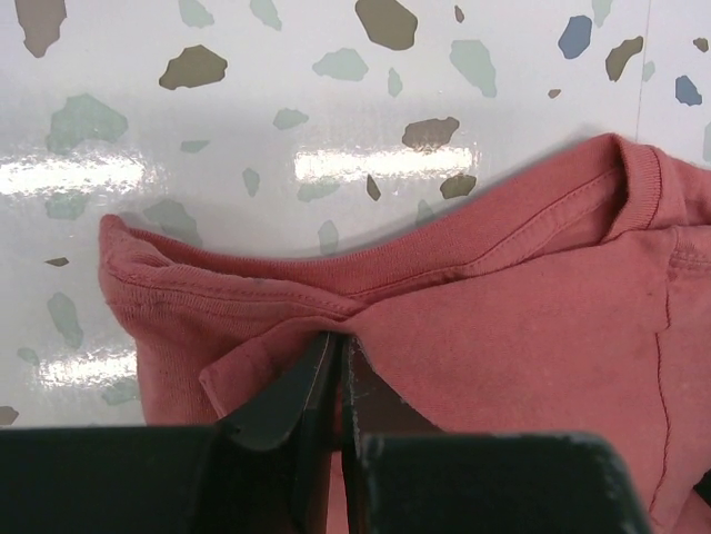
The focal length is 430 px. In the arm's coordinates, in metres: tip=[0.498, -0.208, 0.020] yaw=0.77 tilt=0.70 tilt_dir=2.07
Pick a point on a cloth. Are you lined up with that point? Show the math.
Cloth: at (549, 306)
Going straight down, the gripper lands at: (335, 336)
Error right in the picture ≈ 0.078 m
Error up in the picture ≈ 0.009 m
Picture right, in the arm's axes = (cos(yaw), sin(yaw)) = (cos(0.77), sin(0.77)) = (0.718, 0.696)
Picture up, in the arm's axes = (-sin(yaw), cos(yaw)) = (-0.696, 0.718)
Move = error right * picture right + error up * picture up = 0.078 * (0.718, 0.696) + 0.009 * (-0.696, 0.718) = (0.050, 0.061) m
New position = tip + move = (0.498, -0.208) + (0.050, 0.061) = (0.548, -0.147) m
Length of the move = sqrt(0.050^2 + 0.061^2) = 0.079 m
Lined up (within 0.02 m)? 0.079 >= 0.02, so no
